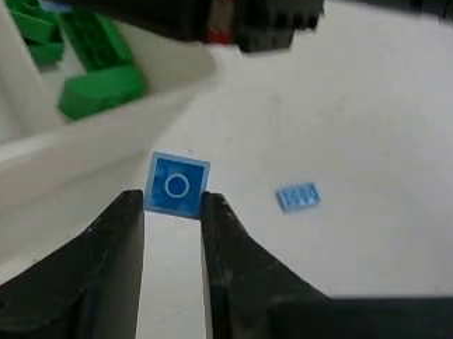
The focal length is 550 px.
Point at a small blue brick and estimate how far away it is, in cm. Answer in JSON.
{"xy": [176, 184], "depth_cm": 15.4}
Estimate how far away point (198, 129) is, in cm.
39.4
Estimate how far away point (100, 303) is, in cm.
7.6
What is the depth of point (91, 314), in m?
0.072
